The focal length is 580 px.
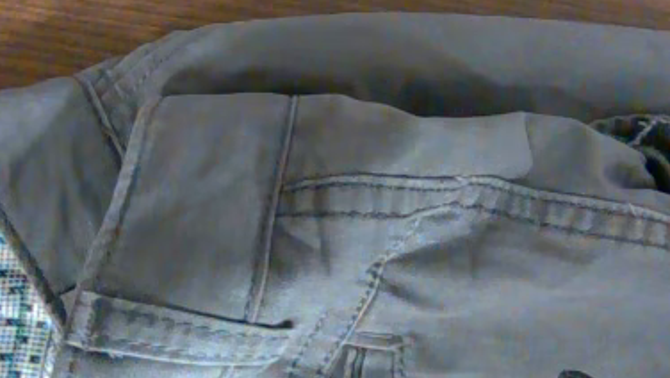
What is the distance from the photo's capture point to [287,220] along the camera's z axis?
0.480 feet

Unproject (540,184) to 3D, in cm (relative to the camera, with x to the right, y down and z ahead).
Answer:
(5.7, -0.1, 16.9)

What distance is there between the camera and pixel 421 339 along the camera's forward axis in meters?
0.175

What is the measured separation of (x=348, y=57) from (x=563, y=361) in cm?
11.7

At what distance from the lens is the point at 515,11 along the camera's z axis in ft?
0.635

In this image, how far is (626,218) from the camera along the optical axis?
175mm

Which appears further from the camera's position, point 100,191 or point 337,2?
point 337,2

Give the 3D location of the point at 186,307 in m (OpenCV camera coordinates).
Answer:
(-0.037, 0.029, 0.138)

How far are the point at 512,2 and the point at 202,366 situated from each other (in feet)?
0.480

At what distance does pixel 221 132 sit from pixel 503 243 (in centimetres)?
8.4

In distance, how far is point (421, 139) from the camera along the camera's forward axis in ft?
0.518

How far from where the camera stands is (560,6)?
197mm

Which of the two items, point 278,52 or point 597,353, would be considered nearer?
point 278,52

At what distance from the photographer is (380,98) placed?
17.4cm

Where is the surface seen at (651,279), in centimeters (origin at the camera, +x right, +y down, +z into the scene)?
(9.5, 2.7, 18.5)

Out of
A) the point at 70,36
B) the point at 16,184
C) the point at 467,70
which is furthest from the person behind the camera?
the point at 467,70

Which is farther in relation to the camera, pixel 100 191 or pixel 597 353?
pixel 597 353

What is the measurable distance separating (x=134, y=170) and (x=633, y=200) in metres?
0.141

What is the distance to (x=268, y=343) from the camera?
151mm

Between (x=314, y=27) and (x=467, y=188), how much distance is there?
0.064 meters

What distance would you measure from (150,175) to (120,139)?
0.020 meters

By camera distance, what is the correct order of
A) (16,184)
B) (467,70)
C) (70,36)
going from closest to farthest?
(16,184) → (70,36) → (467,70)

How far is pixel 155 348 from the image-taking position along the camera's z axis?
0.446 feet
